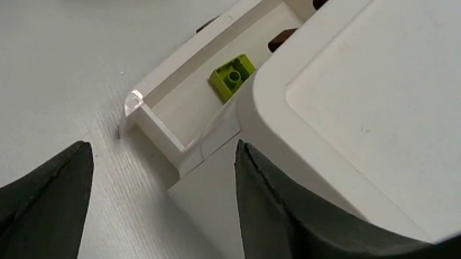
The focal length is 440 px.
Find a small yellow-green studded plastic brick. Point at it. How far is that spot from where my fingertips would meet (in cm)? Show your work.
Where the fingertips would meet: pixel (163, 153), depth: about 14.9 cm
Small yellow-green studded plastic brick: pixel (230, 75), depth: about 45.4 cm
Forward = object depth - fingertip depth = 45.4 - 14.9 = 30.5 cm
Right of the fingertips: about 5.6 cm
Down from the fingertips: about -4.6 cm
Total distance = sqrt(forward^2 + right^2 + down^2) = sqrt(30.5^2 + 5.6^2 + (-4.6)^2) = 31.3 cm
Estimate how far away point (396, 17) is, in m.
0.23
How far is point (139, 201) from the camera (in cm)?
41.7
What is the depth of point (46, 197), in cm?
9.9
